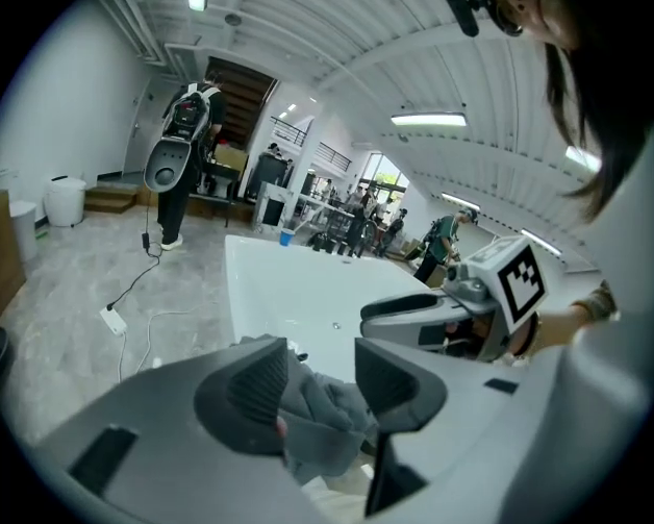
**Estimate depth: the surface at (191, 234). Use feet.**
4.8 ft.

**which one closer to camera, the surface at (316, 139) or the surface at (189, 211)?**
The surface at (189, 211).

**How much is the distance from the surface at (191, 234) to the surface at (260, 222) (feet)?**
3.5 ft.

**From where this photo was taken, how far away is the surface at (413, 127) (feet)?**
7.1 ft.

**Say the depth of the surface at (260, 222). Use feet.**
7.6 ft.

**What distance is the surface at (416, 128) from the camera at (feet)?**
7.1 ft.

**How far off is the surface at (298, 196) from whoever took this picture (feet)?**
9.3 ft.

**What's the as-the-crow-flies distance from the surface at (189, 211) to the surface at (416, 128) (feet)?**
13.7 ft.

